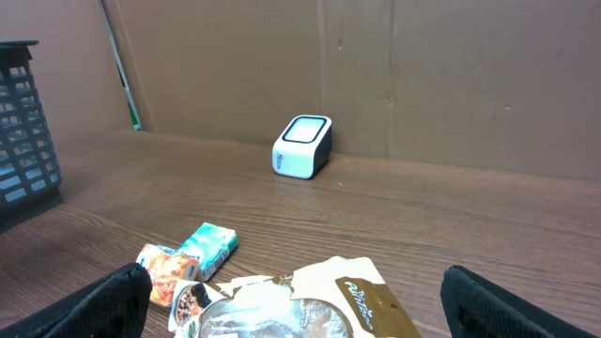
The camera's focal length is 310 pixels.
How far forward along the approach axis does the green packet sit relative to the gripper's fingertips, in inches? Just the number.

9.1

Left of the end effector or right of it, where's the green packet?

left

